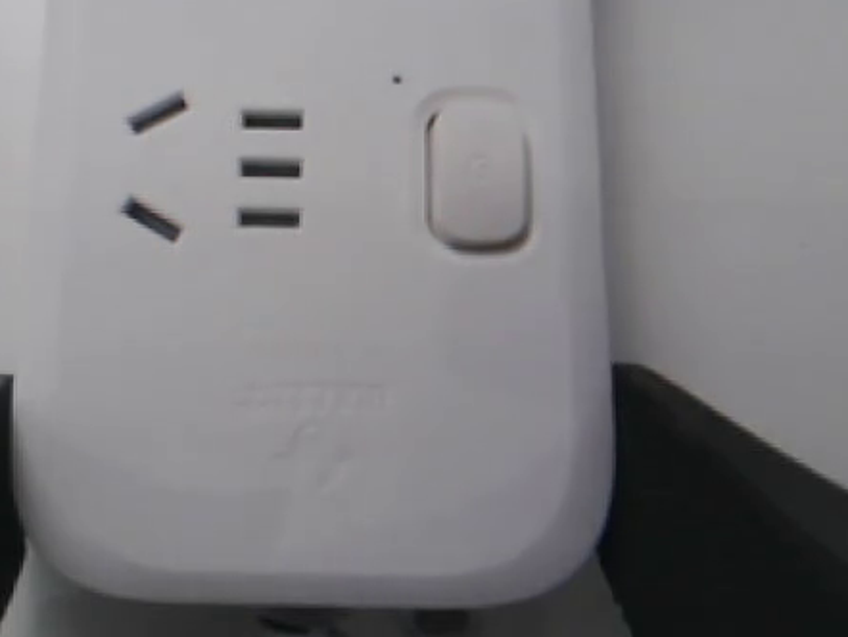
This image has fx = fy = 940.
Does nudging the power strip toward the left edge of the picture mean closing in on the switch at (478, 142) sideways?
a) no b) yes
a
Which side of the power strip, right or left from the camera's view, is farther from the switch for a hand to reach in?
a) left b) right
a
